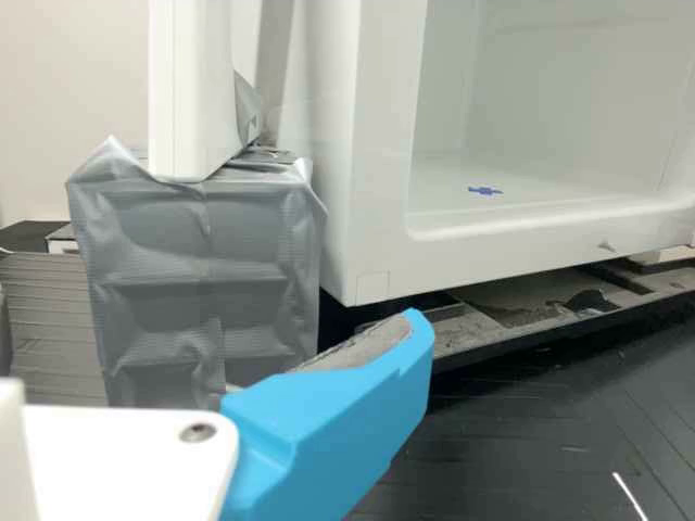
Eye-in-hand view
**What depth would a depth sensor at the camera report for the spot at (127, 293) (centimeters)? Round it.**
18 centimetres

**What depth would a depth sensor at the camera report for the spot at (583, 257) (centimeters)? Round it.**
32 centimetres

**What depth would a depth sensor at the camera report for the spot at (640, 20) (centimeters)? Round it.**
39 centimetres

**What depth would a depth sensor at the camera report for the spot at (17, 128) (centimeters)? Round it.**
70 centimetres

**What depth would a depth sensor at the camera report for the incubator near (380, 262) (centimeters)? Round it.**
24 centimetres

**What depth would a depth sensor at the camera report for the spot at (264, 262) (centimeters)? Round it.**
19 centimetres

